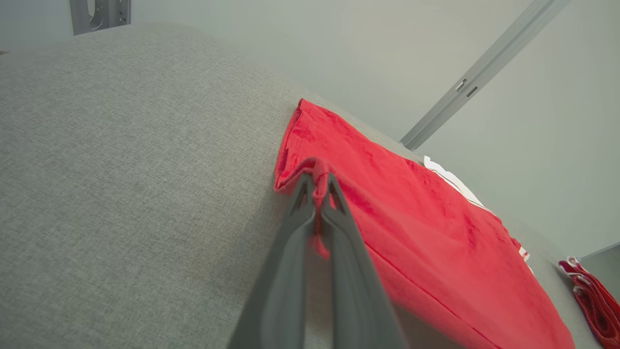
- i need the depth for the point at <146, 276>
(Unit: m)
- 0.145 m.
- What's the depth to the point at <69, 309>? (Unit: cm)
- 12.0 cm.
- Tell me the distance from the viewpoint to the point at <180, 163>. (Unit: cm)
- 20.1 cm.
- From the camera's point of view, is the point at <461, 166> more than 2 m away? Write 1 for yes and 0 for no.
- 0
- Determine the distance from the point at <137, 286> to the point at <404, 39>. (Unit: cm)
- 71.5 cm.
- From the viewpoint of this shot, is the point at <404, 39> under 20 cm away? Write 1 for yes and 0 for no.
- 0
